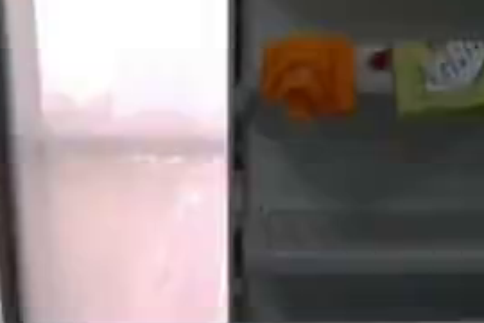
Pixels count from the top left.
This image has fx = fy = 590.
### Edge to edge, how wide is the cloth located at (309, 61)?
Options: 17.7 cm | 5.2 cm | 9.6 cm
17.7 cm

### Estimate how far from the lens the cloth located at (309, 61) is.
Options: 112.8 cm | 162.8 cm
112.8 cm

